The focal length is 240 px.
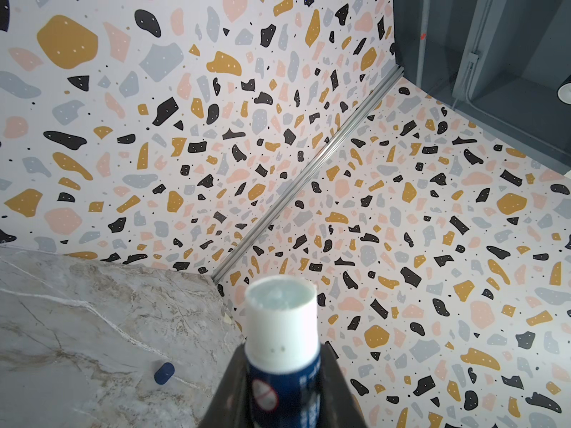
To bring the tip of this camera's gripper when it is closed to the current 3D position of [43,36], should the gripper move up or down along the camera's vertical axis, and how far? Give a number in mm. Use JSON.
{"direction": "up", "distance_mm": 272}

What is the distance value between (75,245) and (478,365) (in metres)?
0.959

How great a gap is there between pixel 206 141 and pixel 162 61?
16.7cm

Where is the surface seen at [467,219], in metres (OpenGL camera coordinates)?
(0.512, -0.015, -0.669)

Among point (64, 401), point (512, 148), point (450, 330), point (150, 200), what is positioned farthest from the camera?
point (512, 148)

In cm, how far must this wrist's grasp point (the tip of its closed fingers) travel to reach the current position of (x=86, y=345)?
46.0

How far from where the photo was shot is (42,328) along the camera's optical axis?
0.357m

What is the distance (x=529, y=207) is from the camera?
2.059 ft

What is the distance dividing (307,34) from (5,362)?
0.743m

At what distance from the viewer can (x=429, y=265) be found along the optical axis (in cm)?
66.7

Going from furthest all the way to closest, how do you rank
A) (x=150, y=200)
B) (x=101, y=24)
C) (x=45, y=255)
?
(x=150, y=200) → (x=45, y=255) → (x=101, y=24)

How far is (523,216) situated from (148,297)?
3.174ft

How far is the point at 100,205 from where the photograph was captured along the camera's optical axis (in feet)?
1.625

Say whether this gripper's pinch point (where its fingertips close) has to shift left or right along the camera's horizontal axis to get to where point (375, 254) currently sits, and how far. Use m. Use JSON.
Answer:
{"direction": "right", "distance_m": 0.276}

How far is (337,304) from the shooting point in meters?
0.724

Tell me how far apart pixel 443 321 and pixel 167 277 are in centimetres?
75.5

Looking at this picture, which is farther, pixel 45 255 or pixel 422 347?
pixel 422 347

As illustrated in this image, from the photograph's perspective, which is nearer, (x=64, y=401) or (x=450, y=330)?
(x=64, y=401)

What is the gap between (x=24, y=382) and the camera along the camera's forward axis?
0.296 m

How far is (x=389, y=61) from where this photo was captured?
79.7cm

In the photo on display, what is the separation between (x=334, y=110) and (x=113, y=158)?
24.02 inches

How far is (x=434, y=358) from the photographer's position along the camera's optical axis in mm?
596

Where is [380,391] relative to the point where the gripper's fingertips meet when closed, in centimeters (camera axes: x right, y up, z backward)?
(25.4, -38.7, -52.2)

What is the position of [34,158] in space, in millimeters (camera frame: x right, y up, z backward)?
(-400, 83, -388)

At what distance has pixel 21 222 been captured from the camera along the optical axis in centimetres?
42.5

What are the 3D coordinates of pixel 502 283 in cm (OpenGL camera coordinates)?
(55.1, -16.4, -59.6)

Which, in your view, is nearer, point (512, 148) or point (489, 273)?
point (489, 273)
